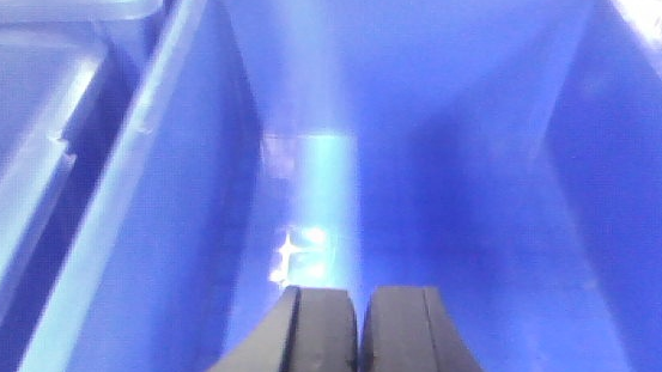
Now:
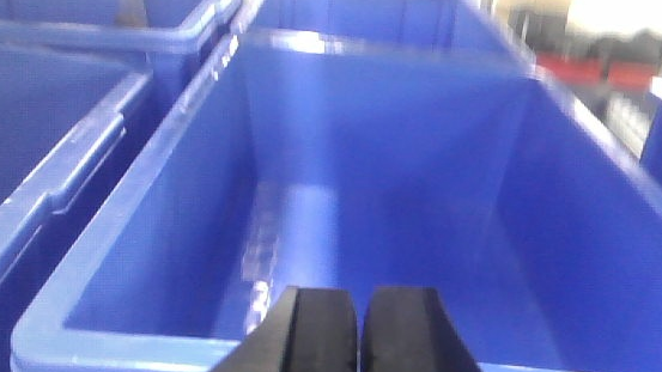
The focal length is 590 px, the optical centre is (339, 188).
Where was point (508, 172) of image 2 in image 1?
[562, 102]
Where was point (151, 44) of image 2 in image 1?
[98, 10]
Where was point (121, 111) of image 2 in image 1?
[66, 128]
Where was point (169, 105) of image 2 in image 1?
[136, 79]
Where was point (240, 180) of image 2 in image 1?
[240, 141]
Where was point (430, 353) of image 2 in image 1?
on the gripper
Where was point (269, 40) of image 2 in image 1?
out of view
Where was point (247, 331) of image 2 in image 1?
hidden
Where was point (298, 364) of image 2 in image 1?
on the gripper
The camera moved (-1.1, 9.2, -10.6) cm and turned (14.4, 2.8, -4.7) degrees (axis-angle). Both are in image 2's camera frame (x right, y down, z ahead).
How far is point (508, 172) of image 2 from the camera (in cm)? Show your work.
Same point in image 1: (562, 102)
Lens distortion: small
With the camera's turn undone = (562, 102) rotated by (-14.4, -2.8, 4.7) degrees = (529, 268)
Disparity in y = 268 - 172 = 96 px
Pixels from centre = 268 - 188 = 80 px
Depth = (focal length × move down - pixels from centre × move ahead) / disparity = (590 × 9.2 - 80 × (-10.6)) / 96 = (5428 - (-848)) / 96 = 6276 / 96 = 65.4 cm
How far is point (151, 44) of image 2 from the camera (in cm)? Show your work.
Same point in image 1: (98, 10)
Lens distortion: small
With the camera's turn undone = (98, 10) rotated by (-14.4, -2.8, 4.7) degrees = (85, 142)
Disparity in y = 142 - 44 = 98 px
Pixels from centre = 142 - 188 = -46 px
Depth = (focal length × move down - pixels from centre × move ahead) / disparity = (590 × 9.2 - (-46) × (-10.6)) / 98 = (5428 - 487.6) / 98 = 4940.4 / 98 = 50.4 cm
